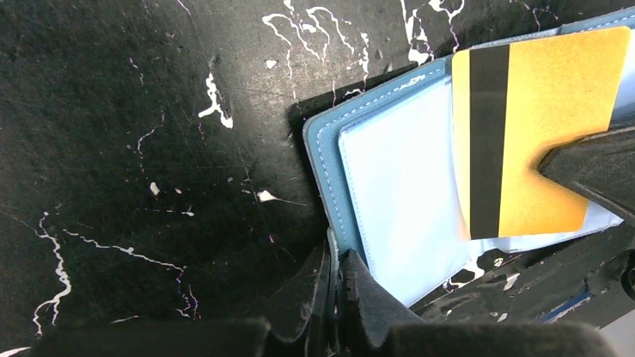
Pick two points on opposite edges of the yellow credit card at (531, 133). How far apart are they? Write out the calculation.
Actual size ≈ 5.5 cm
Edges: (454, 140), (607, 128)
Size in the image = √((607 − 454)² + (140 − 128)²) = 153 px
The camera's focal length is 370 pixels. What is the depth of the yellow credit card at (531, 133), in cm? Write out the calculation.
Depth = focal length × actual size ÷ size in the image = 370 × 5.5 ÷ 153 = 13.3 cm
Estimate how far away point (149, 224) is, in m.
0.12
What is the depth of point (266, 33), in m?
0.10
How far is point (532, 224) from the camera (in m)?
0.16
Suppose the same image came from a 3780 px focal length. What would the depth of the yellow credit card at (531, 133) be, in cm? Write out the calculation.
Depth = focal length × actual size ÷ size in the image = 3780 × 5.5 ÷ 153 = 135.9 cm
